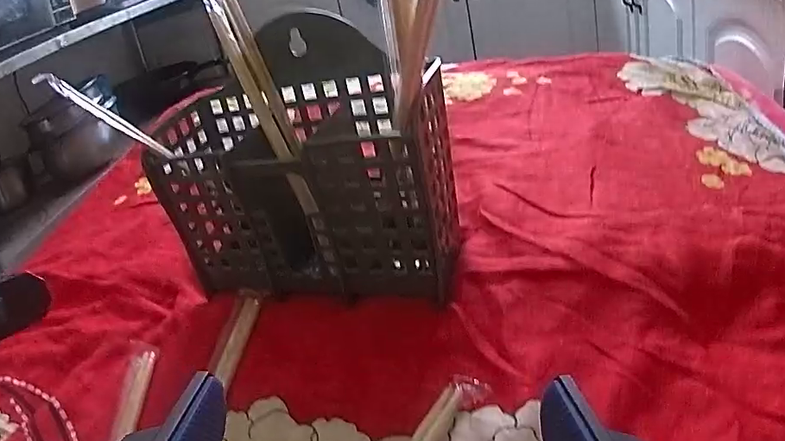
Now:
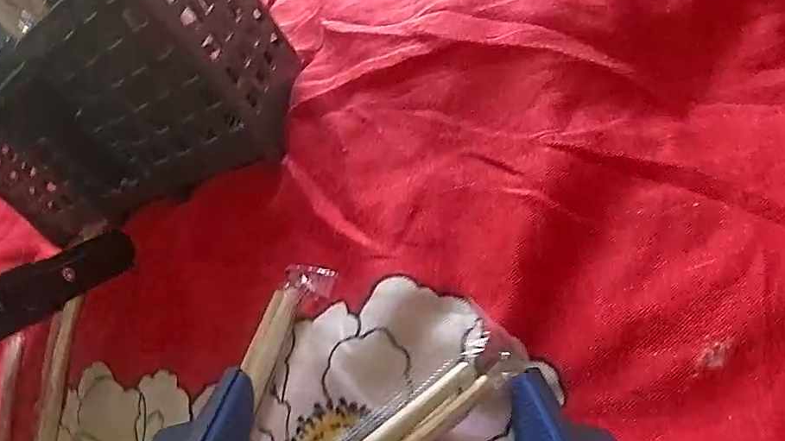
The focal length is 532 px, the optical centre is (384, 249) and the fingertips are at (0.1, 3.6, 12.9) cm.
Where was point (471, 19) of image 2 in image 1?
[599, 255]
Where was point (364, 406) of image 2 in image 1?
out of view
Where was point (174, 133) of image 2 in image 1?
[375, 256]
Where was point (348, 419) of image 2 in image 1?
out of view
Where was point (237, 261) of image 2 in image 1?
[409, 361]
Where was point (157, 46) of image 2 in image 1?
[407, 198]
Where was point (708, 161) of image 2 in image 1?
[716, 372]
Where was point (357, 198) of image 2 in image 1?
[509, 346]
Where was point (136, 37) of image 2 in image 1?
[397, 187]
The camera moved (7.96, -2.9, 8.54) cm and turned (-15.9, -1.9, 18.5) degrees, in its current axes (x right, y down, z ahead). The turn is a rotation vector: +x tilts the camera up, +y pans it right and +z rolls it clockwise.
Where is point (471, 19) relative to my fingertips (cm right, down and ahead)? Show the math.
Match in image 1: (599, 255)
Lens distortion: too large to triangulate
Depth ≈ 17.6 cm
Right of the camera ≈ 3.1 cm
Down from the camera ≈ -8.3 cm
From the fingertips = (right, down, depth) − fingertips = (3.1, -8.3, 17.6) − (0.1, 3.6, 12.9) = (3.0, -11.9, 4.7) cm
Would the fingertips close on that exact spot? no
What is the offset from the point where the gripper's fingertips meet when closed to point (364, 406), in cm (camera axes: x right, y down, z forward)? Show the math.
Match in image 1: out of view, so can't triangulate
Depth ≈ 12.6 cm
Right of the camera = (x − centre x) × depth / focal length = (364 − 384) × 12.6 / 532 = -0.5 cm
Down from the camera = (y − centre y) × depth / focal length = (406 − 249) × 12.6 / 532 = 3.7 cm
From the fingertips = (right, down, depth) − fingertips = (-0.5, 3.7, 12.6) − (0.1, 3.6, 12.9) = (-0.6, 0.1, -0.3) cm
Would the fingertips close on that exact spot? yes
